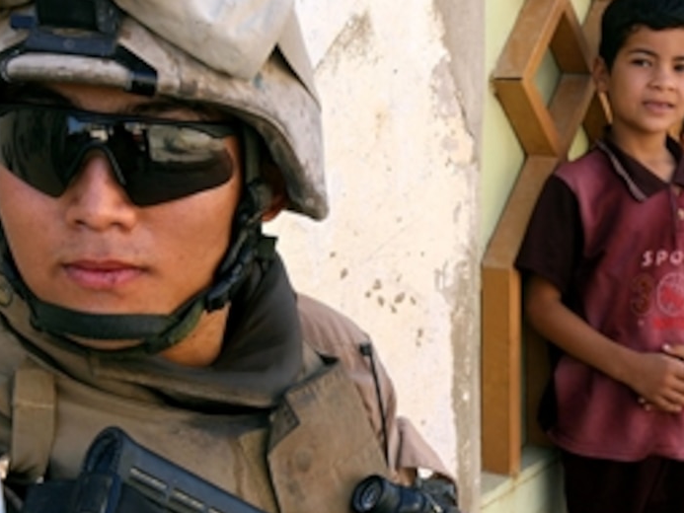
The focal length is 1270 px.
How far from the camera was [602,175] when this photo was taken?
119 inches

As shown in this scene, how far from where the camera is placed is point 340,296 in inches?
97.9

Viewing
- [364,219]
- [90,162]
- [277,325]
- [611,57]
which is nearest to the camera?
[90,162]

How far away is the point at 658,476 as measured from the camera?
3067 mm

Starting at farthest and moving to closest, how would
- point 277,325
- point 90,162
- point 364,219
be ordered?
point 364,219 > point 277,325 > point 90,162

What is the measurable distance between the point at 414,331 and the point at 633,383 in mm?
585

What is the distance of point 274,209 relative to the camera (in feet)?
4.91

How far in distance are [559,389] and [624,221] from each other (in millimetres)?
446

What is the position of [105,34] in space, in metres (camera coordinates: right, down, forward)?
(-0.22, -0.21, 1.23)

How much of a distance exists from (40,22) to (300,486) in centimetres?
58

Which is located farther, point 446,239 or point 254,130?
point 446,239

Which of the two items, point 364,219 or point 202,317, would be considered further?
point 364,219

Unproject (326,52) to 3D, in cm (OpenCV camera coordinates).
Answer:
(-3, -38, 239)

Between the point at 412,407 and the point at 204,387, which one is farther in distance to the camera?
the point at 412,407

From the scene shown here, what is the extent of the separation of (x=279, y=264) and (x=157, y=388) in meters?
0.29

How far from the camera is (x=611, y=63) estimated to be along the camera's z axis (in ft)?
10.2

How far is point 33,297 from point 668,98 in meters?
2.06

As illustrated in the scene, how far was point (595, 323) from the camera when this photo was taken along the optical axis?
2999 millimetres

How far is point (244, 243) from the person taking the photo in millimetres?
1400

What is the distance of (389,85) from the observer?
8.43 feet

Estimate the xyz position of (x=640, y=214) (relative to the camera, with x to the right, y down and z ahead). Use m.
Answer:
(0.70, -0.10, 2.96)

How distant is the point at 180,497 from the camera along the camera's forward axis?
3.88 ft

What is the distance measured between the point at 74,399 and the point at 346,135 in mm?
1261
